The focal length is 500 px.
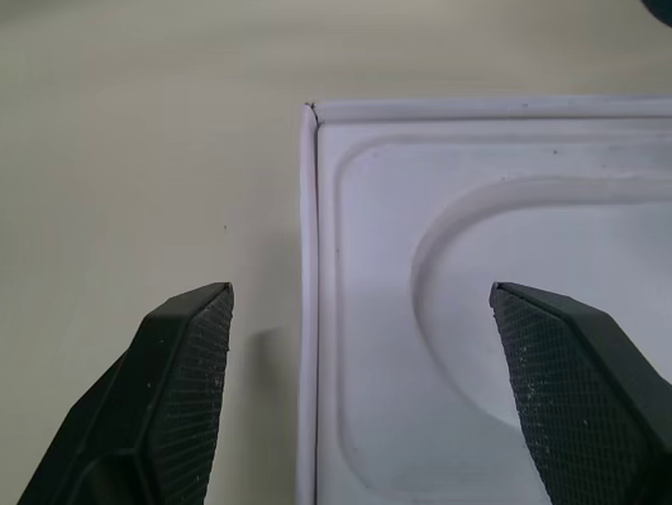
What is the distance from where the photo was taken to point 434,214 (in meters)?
0.115

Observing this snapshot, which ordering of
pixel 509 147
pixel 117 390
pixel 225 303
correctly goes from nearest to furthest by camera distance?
pixel 117 390 < pixel 225 303 < pixel 509 147

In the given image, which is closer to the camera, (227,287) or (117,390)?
(117,390)

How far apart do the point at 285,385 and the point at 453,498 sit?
4.2 centimetres

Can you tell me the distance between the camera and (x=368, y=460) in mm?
92

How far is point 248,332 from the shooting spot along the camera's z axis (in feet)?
0.382

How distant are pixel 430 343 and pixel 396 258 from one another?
0.064 feet

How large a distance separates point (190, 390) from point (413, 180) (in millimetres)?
71

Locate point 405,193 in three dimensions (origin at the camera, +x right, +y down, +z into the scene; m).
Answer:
(0.016, -0.014, 0.116)

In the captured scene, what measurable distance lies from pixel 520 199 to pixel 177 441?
0.094 metres

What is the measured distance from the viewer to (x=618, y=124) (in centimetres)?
12.0

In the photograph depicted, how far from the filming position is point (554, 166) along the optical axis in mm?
119

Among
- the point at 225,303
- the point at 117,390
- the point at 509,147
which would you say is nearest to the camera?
the point at 117,390

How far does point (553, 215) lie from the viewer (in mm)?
123

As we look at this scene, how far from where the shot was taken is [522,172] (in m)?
0.119

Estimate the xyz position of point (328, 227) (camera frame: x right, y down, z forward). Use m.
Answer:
(-0.002, -0.005, 0.110)

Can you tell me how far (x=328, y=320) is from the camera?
0.103 metres

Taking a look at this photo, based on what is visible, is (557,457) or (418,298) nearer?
(557,457)

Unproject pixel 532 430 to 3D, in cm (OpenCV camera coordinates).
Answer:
(3.2, 2.9, 8.2)

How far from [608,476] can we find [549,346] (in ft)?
0.068

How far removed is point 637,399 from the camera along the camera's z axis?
61mm

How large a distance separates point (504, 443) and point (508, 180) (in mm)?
59

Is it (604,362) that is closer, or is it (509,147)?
(604,362)
